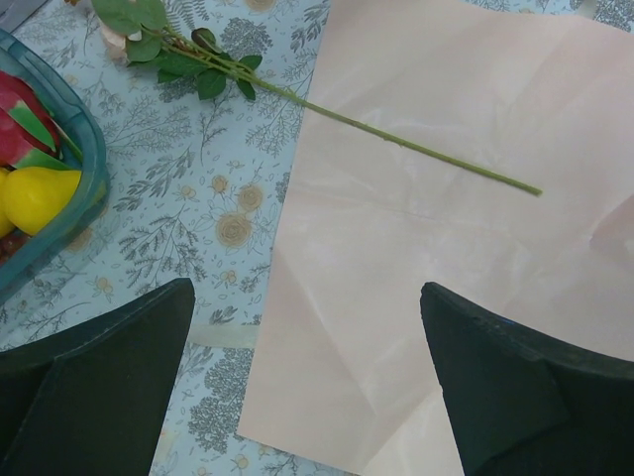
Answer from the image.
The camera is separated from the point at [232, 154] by 17.6in.
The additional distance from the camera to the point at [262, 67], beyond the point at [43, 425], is 15.4in.
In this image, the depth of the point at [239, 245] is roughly 17.0in.
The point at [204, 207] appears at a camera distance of 17.3in.
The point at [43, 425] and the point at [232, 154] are 15.9in apart.
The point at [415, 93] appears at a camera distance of 17.7in.
